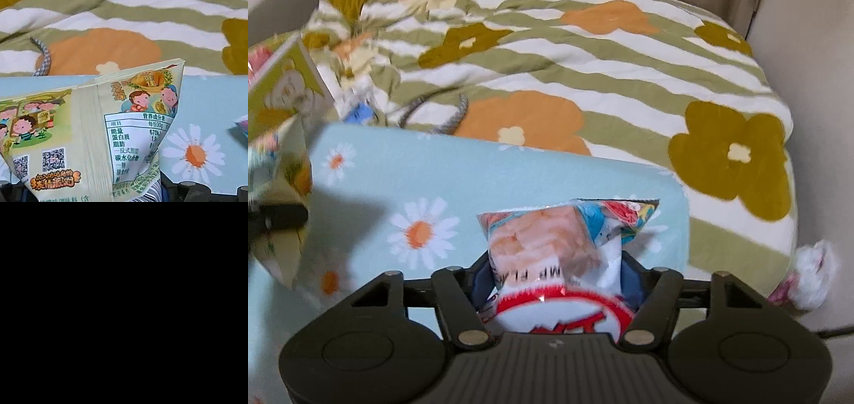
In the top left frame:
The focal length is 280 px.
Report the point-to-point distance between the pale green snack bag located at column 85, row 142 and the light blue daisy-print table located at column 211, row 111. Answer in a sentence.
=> The real-world distance between the pale green snack bag located at column 85, row 142 and the light blue daisy-print table located at column 211, row 111 is approximately 0.201 m.
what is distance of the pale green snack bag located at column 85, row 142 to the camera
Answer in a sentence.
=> The distance between the lens and the pale green snack bag located at column 85, row 142 is 0.108 m.
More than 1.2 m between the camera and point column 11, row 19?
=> Nope
